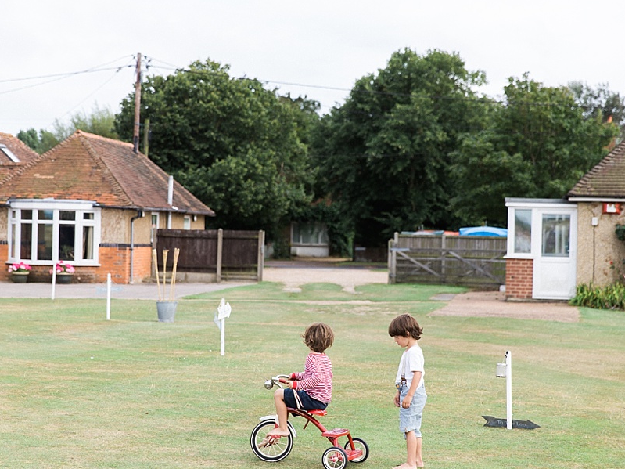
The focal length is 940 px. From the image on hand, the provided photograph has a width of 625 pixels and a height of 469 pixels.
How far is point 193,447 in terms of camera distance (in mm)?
7708

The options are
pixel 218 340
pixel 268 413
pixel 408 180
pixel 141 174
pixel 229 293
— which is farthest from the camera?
pixel 408 180

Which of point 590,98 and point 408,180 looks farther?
point 590,98

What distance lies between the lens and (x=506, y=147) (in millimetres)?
44108

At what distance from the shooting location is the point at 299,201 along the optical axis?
62.6m

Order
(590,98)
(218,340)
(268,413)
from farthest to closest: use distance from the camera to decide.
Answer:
(590,98) > (218,340) > (268,413)

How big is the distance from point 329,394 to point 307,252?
67649 mm

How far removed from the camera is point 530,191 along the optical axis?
4311 cm

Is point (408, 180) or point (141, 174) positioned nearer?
point (141, 174)

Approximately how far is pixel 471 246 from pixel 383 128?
22.4 m

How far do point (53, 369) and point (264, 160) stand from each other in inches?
1512

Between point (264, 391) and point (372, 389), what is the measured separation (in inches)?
52.4

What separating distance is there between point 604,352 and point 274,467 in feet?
32.2

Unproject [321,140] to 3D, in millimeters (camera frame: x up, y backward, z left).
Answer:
(6416, -64088, -587)

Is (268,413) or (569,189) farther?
(569,189)

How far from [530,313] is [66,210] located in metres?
16.6

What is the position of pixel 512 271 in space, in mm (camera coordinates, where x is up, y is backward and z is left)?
(-1019, -26026, -5548)

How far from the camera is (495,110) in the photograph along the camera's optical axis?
149ft

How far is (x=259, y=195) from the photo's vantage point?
49.3 metres

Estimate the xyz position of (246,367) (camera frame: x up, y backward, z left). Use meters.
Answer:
(-1.80, -12.64, 0.90)

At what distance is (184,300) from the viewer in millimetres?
25289

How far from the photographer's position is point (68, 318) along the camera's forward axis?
754 inches

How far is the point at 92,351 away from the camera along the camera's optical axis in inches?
554
